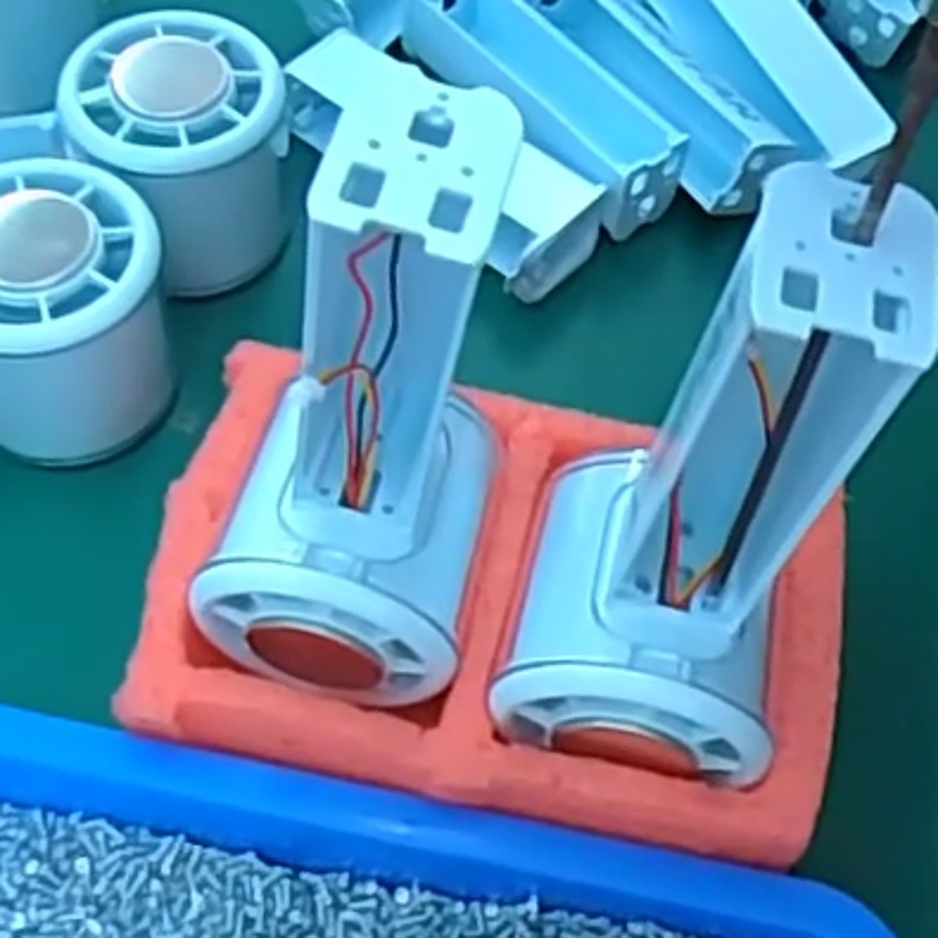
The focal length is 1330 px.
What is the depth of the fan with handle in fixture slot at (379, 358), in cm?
24.6
